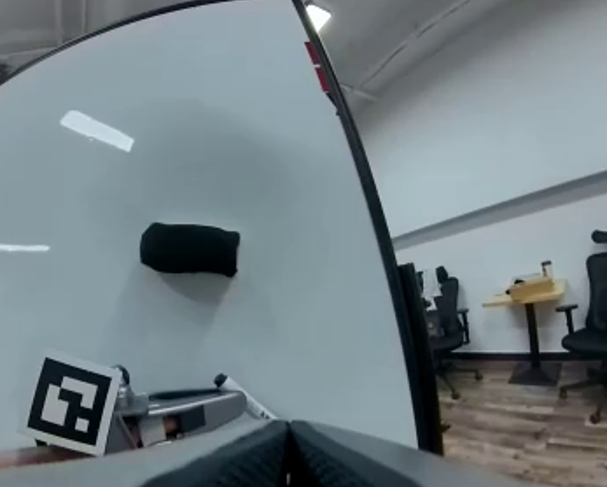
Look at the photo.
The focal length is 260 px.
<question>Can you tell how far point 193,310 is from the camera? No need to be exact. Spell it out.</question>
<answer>thirty-one centimetres</answer>
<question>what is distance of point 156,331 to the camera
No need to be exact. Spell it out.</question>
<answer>twenty-nine centimetres</answer>
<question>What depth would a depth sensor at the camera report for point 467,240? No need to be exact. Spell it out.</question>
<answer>two hundred thirty-nine centimetres</answer>
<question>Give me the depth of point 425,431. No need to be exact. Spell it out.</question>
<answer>thirty-two centimetres</answer>
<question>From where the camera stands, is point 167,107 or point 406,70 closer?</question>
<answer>point 167,107</answer>
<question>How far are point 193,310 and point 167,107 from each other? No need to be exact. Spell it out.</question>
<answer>thirty centimetres</answer>
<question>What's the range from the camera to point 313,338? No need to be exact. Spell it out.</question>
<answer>thirty-two centimetres</answer>
